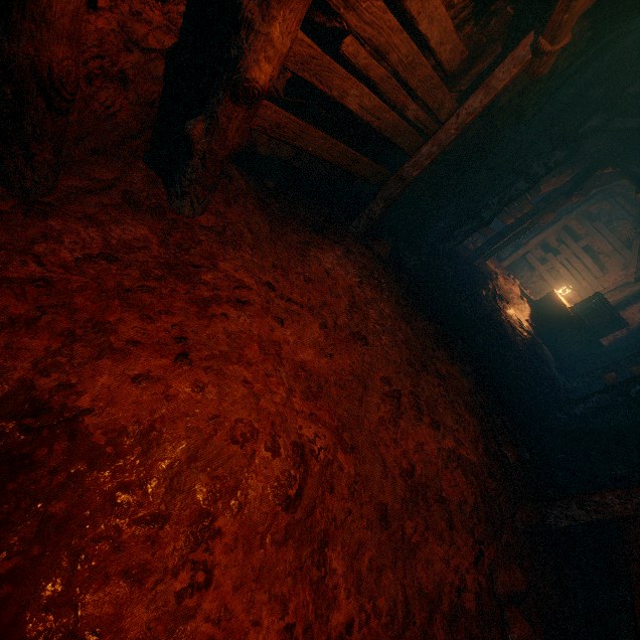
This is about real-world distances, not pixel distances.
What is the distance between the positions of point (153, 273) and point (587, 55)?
6917mm

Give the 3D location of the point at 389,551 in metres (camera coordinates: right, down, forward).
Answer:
(0.50, 1.65, 2.29)

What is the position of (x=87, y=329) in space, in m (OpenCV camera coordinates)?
(-1.27, 0.05, 1.76)

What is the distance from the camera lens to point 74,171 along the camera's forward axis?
2.39 meters

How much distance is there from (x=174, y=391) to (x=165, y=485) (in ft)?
1.53

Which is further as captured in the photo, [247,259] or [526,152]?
[526,152]

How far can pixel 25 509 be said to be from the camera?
1260 mm

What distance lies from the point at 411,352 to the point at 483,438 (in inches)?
49.9

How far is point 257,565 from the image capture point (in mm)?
1528

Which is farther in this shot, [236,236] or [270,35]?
[236,236]

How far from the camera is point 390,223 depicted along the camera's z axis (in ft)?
19.4

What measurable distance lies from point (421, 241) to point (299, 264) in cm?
473

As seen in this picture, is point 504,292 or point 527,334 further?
point 504,292

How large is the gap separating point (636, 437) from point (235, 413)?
219 inches

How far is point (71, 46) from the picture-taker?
1.63 m

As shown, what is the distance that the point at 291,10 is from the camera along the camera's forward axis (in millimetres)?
1921

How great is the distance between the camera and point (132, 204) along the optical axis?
102 inches

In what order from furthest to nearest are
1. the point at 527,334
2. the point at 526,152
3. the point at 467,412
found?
the point at 527,334 > the point at 526,152 > the point at 467,412

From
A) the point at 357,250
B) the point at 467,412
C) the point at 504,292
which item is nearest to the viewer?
the point at 467,412

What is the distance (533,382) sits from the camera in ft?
21.3

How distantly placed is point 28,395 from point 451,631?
9.71ft

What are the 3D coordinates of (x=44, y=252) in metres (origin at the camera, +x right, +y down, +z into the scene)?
(-1.68, -0.41, 1.97)

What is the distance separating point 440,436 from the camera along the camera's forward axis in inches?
129
